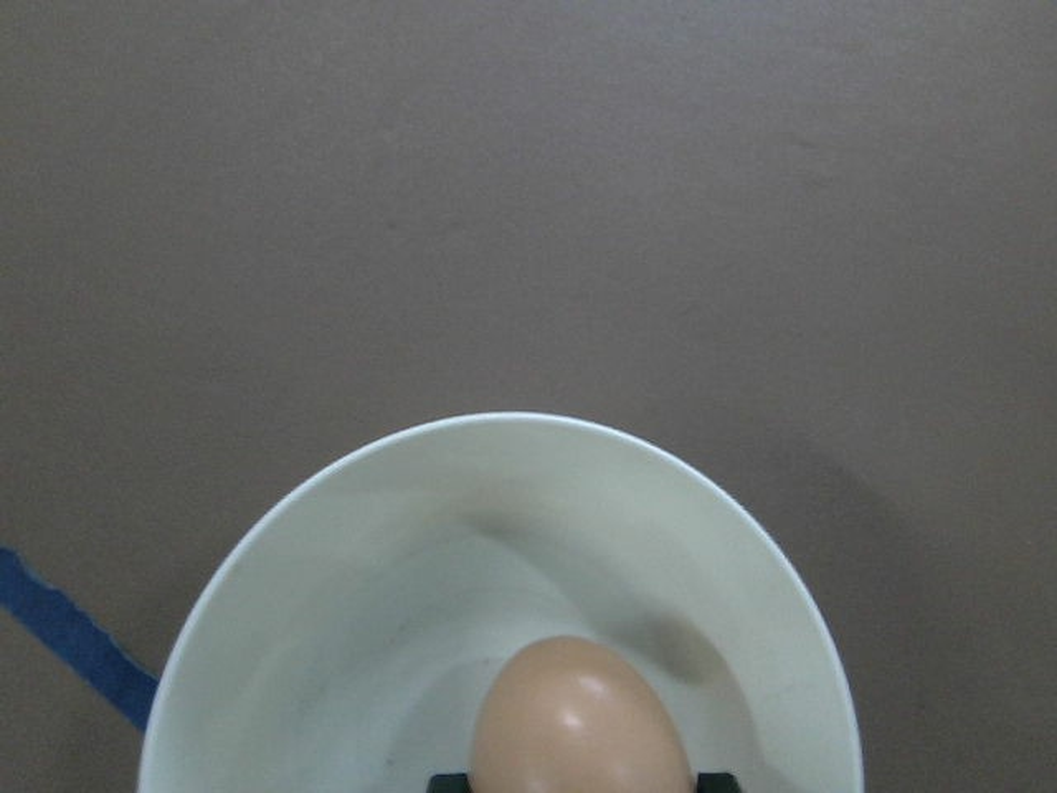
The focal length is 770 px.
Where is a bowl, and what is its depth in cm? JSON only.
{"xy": [496, 546], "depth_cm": 18.1}
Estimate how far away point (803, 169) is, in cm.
22.5
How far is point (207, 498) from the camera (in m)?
0.178
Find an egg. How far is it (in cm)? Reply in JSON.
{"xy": [577, 721], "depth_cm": 14.8}
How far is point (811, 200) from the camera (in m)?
0.222
